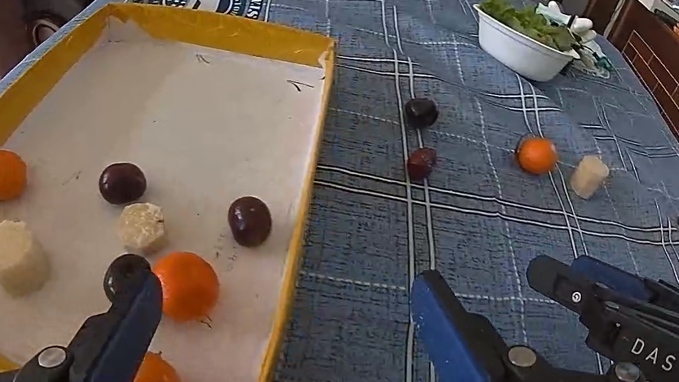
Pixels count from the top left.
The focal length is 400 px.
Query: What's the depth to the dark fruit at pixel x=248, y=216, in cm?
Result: Maybe 22 centimetres.
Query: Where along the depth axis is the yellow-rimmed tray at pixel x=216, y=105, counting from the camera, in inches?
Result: Its depth is about 12 inches.
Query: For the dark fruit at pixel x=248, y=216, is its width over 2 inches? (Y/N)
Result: N
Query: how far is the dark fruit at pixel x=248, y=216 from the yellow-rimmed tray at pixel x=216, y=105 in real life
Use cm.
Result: 13 centimetres or so.
